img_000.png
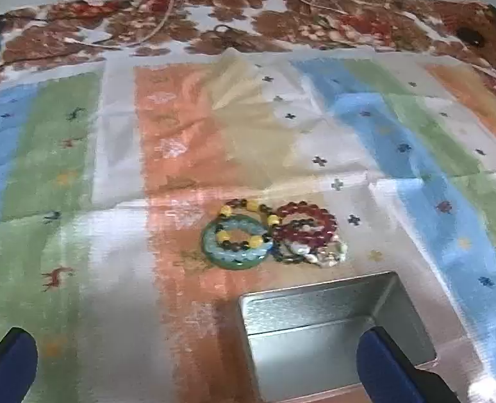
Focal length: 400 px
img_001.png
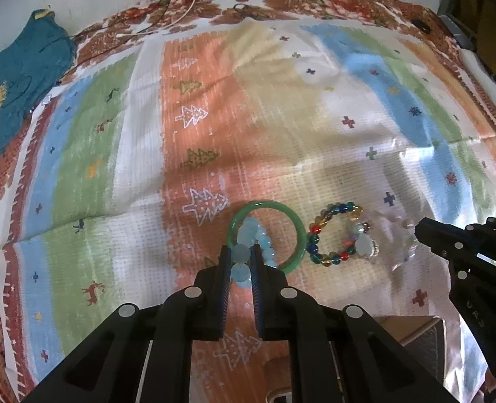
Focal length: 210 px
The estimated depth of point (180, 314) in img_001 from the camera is 62 mm.
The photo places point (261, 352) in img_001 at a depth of 151 mm.
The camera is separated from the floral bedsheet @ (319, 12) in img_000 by 934 mm.
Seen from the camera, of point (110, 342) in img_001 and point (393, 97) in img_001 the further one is point (393, 97) in img_001.
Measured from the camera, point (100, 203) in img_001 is 203 mm away.
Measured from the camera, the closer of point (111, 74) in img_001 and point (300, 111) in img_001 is point (300, 111) in img_001.
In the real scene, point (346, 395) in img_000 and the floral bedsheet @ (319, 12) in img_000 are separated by 939 mm, point to point.
